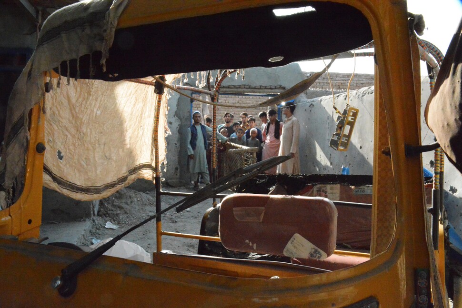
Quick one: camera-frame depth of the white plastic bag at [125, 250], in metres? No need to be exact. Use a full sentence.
The estimated depth of the white plastic bag at [125, 250] from the camera is 2.04 metres.
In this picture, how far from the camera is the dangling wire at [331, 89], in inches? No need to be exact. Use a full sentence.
The distance from the camera to the dangling wire at [331, 89] is 76 inches.
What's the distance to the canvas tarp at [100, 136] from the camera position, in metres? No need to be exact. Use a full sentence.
The distance from the camera to the canvas tarp at [100, 136] is 2.42 metres.
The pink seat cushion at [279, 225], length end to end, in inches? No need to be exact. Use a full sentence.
The estimate for the length of the pink seat cushion at [279, 225] is 15 inches.
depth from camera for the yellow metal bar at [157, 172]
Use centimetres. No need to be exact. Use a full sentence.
The estimated depth of the yellow metal bar at [157, 172] from the camera is 223 centimetres.
